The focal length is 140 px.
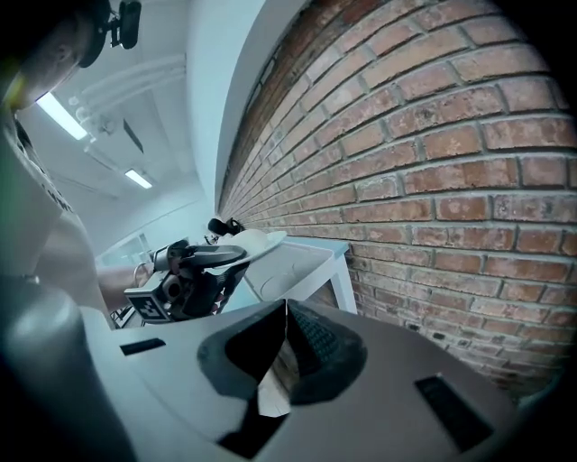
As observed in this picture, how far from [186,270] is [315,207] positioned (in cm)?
44.0

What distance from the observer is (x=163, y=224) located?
3.351 meters

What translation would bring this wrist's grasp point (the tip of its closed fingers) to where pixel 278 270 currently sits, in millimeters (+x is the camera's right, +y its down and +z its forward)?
(-23, 59, 295)

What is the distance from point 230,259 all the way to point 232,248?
0.063 ft

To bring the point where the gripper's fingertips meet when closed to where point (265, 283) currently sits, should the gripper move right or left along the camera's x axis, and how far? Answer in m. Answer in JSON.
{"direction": "left", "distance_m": 0.053}

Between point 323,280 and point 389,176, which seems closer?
point 389,176

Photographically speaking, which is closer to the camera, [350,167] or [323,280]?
[350,167]

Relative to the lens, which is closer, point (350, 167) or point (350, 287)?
point (350, 167)

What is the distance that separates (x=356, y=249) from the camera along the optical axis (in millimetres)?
421

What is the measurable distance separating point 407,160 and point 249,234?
13.64 inches

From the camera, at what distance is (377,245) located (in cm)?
34.9

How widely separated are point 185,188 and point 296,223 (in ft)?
14.952

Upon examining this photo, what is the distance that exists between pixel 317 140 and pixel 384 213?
27.8cm

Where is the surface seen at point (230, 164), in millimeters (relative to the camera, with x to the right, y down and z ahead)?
(-523, -619, 1106)

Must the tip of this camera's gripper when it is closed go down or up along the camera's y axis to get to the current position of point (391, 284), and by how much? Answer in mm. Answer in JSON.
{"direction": "down", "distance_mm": 107}

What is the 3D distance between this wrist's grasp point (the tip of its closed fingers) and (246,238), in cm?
15.1

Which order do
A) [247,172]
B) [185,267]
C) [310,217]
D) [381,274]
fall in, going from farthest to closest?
1. [247,172]
2. [310,217]
3. [381,274]
4. [185,267]

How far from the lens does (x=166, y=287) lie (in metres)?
0.135

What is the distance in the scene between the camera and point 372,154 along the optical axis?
258mm

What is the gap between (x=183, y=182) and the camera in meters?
3.510

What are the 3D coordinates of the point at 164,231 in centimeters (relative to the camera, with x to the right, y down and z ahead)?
(-382.9, -4.8, 337.6)

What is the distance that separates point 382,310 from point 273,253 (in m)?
0.488

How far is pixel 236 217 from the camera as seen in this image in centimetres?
186.5

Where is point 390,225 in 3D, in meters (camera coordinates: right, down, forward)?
(0.257, -0.020, 0.295)

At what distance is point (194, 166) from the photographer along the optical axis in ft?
11.372

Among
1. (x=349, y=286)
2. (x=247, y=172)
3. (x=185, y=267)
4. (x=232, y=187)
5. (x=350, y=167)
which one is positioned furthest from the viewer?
(x=232, y=187)

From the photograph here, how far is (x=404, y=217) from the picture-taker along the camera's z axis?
0.849 ft
